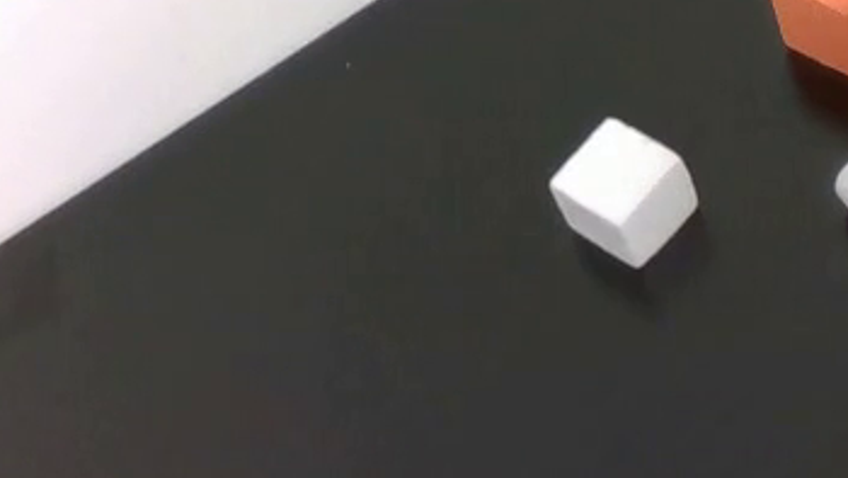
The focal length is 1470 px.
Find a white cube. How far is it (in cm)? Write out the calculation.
Position in the image: (623, 192)
Endpoints: (580, 151), (670, 235)
Apparent span = sqrt((670 - 580)^2 + (235 - 151)^2) = 123 px
Physical span: about 4.2 cm
Depth = focal length * physical span / apparent span = 1470 * 4.2 / 123 = 50.2 cm
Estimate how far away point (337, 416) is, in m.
0.496
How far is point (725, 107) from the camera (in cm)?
53.6
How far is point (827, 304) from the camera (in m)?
0.464
